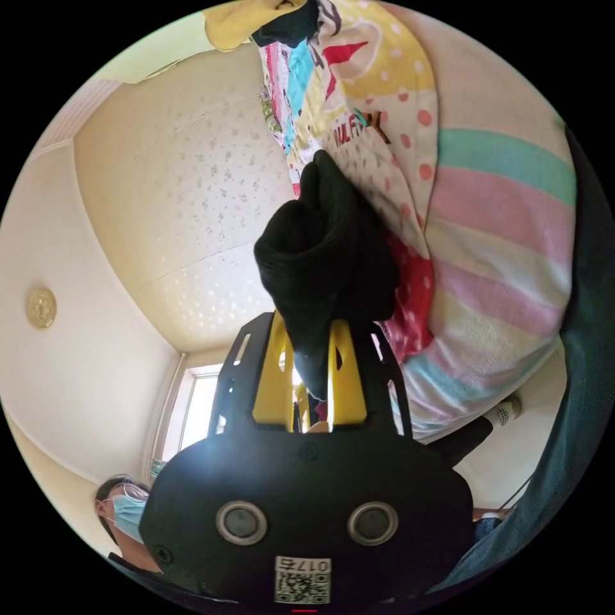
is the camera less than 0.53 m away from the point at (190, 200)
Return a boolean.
False
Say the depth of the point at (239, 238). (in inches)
54.1 in.
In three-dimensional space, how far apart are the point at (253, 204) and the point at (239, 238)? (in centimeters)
30.8 cm.
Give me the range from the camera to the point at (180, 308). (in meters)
1.782 m.
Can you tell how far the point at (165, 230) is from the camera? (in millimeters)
1202 mm.
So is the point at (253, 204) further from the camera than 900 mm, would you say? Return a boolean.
True
